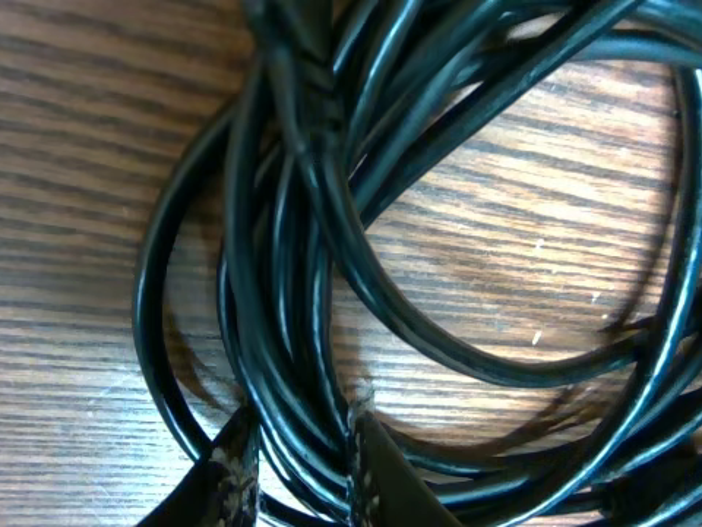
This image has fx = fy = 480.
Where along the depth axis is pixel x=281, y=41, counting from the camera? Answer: 0.064 metres
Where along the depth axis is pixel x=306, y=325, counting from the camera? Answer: 0.085 metres
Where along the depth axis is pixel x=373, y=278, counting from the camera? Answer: 0.079 metres
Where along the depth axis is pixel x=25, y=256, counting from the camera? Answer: 0.074 metres
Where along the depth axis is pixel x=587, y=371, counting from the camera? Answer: 0.107 metres
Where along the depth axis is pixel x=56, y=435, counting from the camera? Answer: 0.093 metres
